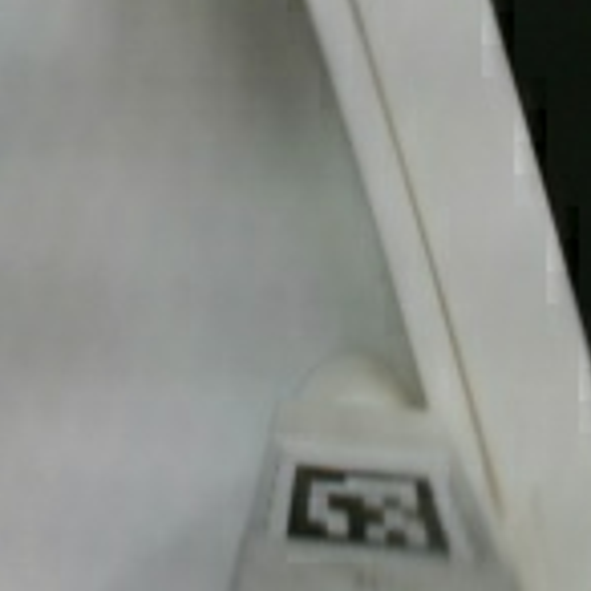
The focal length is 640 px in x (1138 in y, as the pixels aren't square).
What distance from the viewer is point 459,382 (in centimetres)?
11.5

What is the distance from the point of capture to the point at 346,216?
0.140m

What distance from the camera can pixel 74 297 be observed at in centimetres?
14.5

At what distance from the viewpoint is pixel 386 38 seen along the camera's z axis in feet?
0.367

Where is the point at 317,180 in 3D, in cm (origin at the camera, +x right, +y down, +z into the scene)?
(0.5, -1.4, 14.0)

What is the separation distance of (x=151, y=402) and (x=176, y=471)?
0.41 inches

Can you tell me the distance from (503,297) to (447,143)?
0.019m

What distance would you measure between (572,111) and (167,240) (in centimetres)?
9.0

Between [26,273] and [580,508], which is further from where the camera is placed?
[26,273]

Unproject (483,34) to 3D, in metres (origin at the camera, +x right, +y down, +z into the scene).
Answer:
(0.033, -0.025, 0.110)

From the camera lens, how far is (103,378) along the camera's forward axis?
146 millimetres

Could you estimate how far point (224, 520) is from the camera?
0.481 feet

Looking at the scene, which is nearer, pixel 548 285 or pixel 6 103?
pixel 548 285

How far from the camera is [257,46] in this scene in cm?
13.9

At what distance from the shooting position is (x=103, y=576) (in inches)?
5.87

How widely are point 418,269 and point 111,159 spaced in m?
0.070

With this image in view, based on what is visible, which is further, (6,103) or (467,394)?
(6,103)

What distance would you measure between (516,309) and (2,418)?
112 millimetres

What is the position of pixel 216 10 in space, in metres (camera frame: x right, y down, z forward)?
(-0.017, -0.034, 0.139)

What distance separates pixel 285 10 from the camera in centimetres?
13.8

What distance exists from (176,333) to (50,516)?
38 mm
